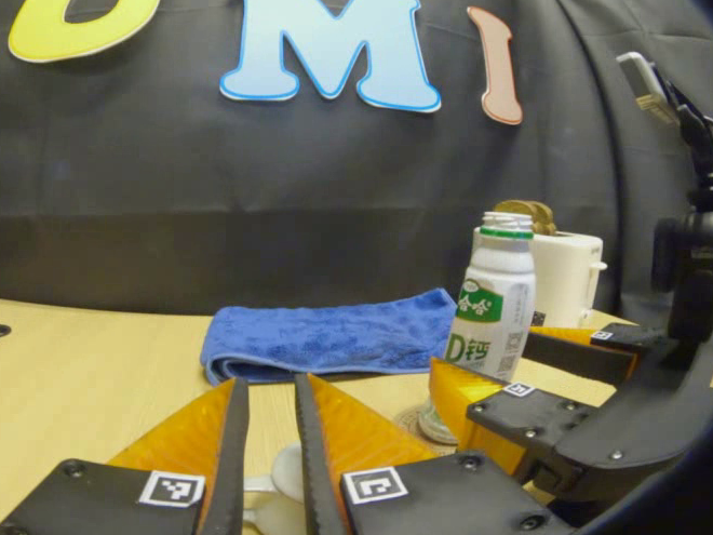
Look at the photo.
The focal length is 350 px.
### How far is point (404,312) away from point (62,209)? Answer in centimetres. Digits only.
58.5

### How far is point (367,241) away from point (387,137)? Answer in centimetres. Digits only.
20.4

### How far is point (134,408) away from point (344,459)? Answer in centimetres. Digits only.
29.2

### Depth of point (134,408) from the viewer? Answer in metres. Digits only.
0.266

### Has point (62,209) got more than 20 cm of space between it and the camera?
yes

